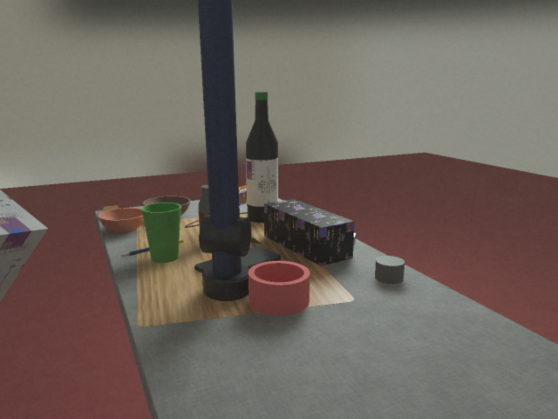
### what is distance of the bowl near (121,215) to the camera
1120 millimetres.

### Can you tell how far the cup near (162,230) is from the camera?
870 millimetres.

### camera to the box near (309,231) distance pls
895 millimetres.

